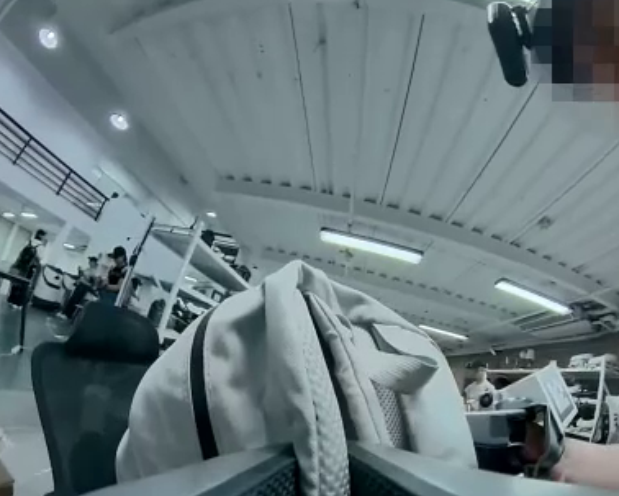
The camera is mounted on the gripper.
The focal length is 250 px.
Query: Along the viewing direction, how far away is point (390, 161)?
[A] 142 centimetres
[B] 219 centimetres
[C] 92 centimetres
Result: B
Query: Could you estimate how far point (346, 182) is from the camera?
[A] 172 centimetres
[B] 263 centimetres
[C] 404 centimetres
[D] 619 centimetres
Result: B
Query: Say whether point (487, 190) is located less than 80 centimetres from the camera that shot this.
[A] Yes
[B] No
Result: B
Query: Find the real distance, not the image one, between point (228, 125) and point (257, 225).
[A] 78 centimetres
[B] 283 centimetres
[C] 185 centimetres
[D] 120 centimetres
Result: C
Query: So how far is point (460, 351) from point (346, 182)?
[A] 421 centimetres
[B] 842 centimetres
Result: A
